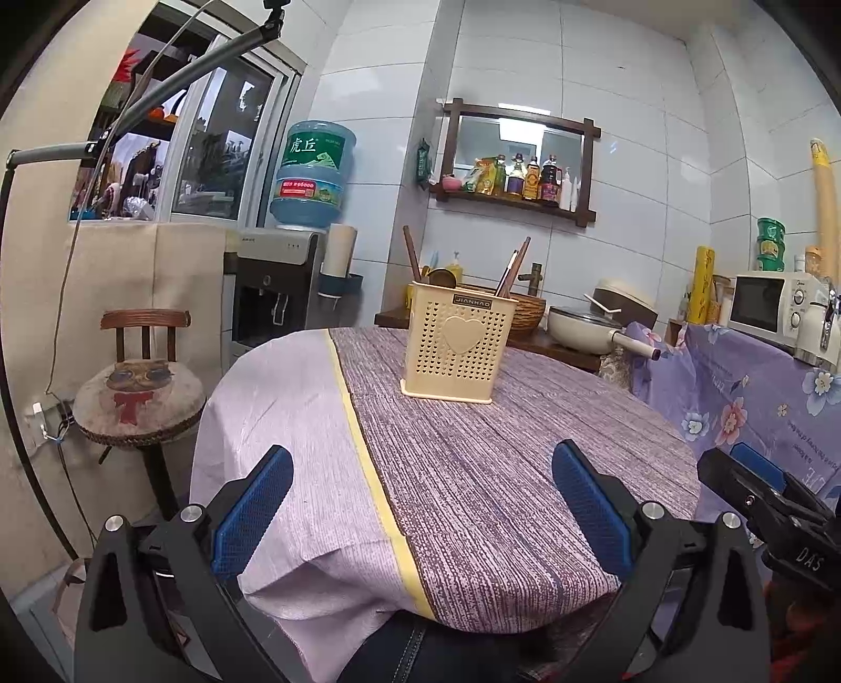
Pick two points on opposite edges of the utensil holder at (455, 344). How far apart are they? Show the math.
Actual span ≈ 13.1 cm
Edge pixels: (408, 338), (502, 351)
Apparent span = √((502 − 408)² + (351 − 338)²) = 95 px
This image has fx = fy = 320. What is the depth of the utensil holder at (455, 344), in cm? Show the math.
Distance = focal length × actual span / apparent span = 320 × 13.1 / 95 = 44.1 cm
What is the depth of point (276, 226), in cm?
98.6
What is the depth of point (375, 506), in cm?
21.9
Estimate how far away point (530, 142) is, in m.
1.23
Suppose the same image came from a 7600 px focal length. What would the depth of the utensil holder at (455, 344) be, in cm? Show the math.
Distance = focal length × actual span / apparent span = 7600 × 13.1 / 95 = 1048.0 cm
